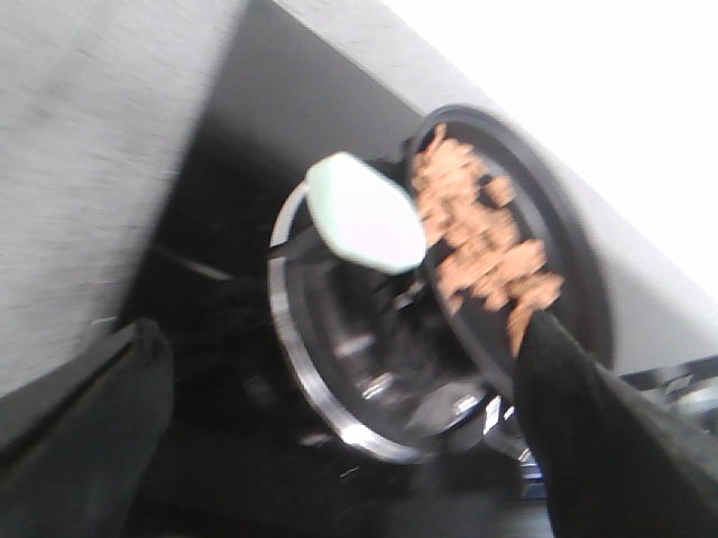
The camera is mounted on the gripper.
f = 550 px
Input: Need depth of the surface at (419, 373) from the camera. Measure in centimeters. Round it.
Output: 28 cm
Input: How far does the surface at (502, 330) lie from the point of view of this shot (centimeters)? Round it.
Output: 28 cm
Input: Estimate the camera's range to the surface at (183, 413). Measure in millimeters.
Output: 225 mm
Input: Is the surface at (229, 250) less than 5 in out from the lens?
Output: No
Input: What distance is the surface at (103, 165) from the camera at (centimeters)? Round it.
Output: 25 cm
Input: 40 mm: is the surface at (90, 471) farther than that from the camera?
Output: Yes
